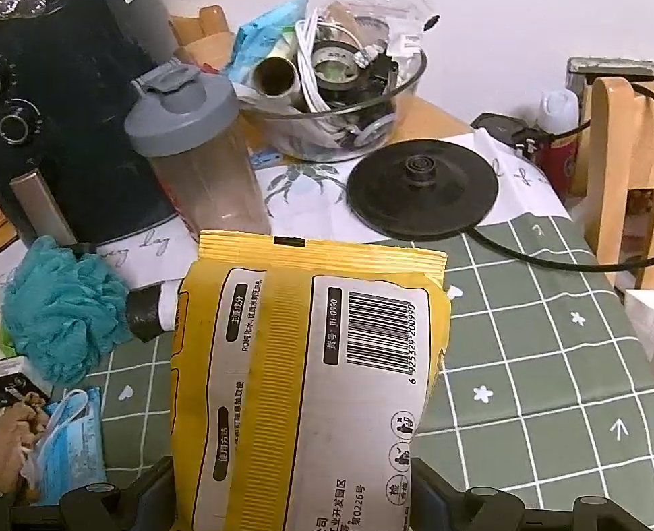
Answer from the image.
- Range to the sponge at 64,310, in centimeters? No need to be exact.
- 38 cm
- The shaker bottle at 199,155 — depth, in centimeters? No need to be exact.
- 37 cm
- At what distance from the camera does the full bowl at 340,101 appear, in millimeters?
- 480 mm
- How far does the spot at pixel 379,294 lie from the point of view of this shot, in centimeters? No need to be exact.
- 13 cm
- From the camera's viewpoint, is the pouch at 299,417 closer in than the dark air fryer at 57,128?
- Yes
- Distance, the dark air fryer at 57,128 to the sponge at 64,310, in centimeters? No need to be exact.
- 18 cm
